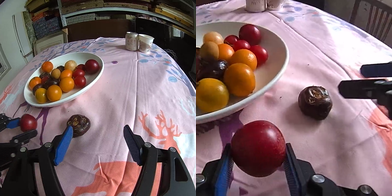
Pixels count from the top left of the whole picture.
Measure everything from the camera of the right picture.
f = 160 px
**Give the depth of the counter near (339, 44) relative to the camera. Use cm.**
34.4 cm.

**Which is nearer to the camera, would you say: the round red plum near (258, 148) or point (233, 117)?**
The round red plum near (258, 148).

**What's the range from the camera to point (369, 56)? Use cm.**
33.7 cm.

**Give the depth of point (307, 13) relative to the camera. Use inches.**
18.6 in.

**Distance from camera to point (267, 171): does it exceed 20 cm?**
No.

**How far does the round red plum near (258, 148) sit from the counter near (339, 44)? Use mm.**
314 mm.

